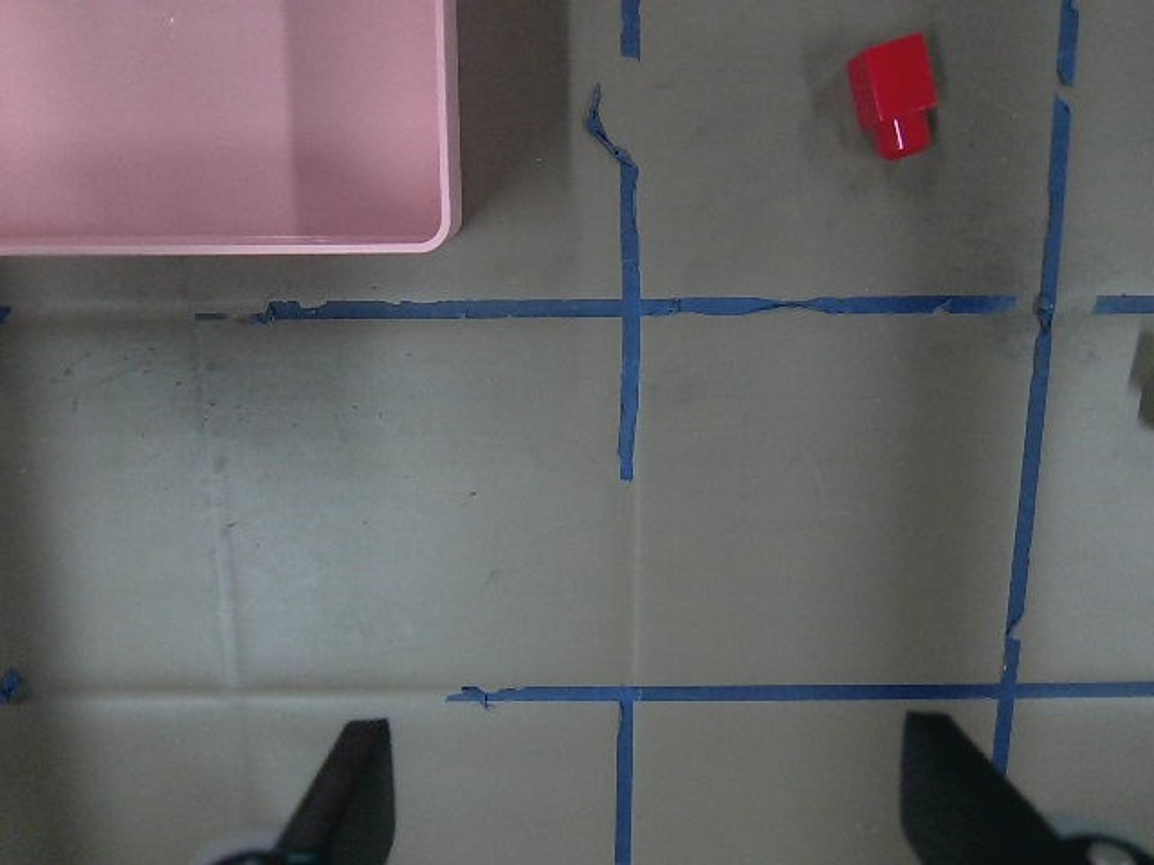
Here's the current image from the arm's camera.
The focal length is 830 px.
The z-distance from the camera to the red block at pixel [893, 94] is 427 millimetres.
